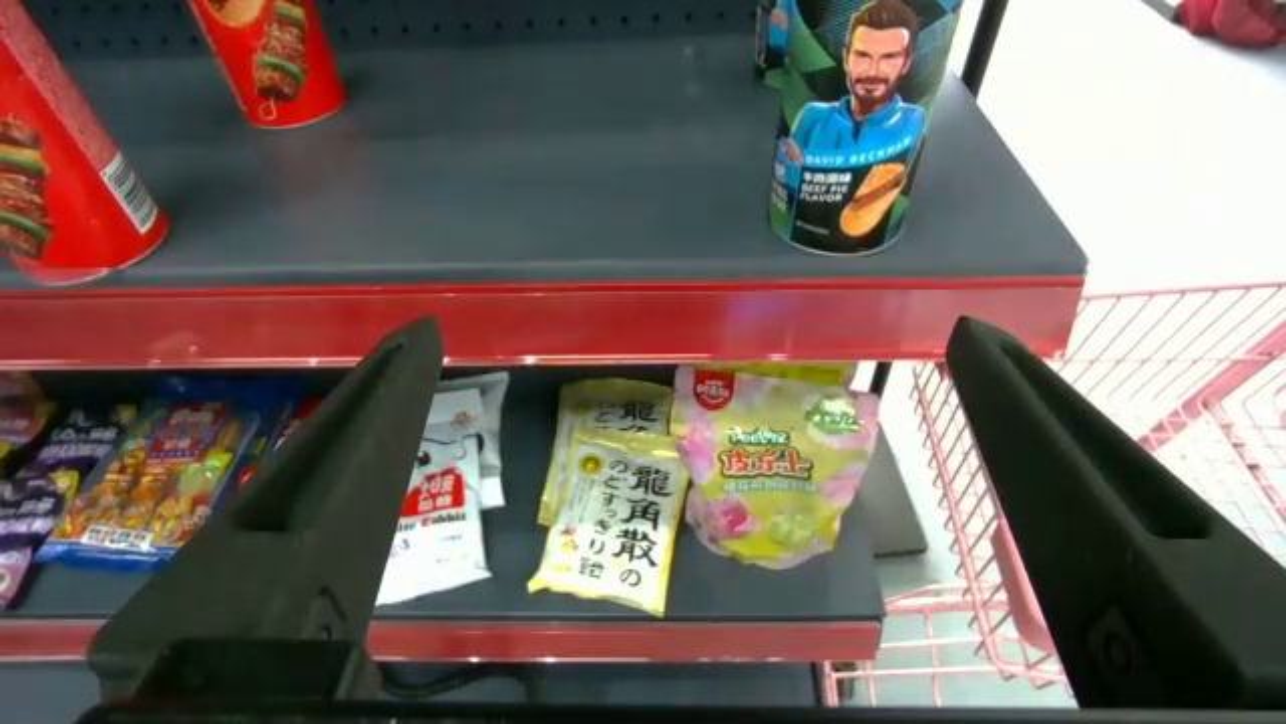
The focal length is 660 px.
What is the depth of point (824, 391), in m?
0.584
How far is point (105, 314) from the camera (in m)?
0.319
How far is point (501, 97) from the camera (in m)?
0.454
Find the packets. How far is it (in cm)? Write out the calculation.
Position in the image: (625, 493)
Opposite edges: (596, 597), (626, 435)
Span in pixels = √((626 - 596)² + (597 - 435)²) = 165 px
True span ≈ 18.0 cm
Distance from the camera = focal length × true span / span in pixels = 660 × 18.0 / 165 = 72.0 cm
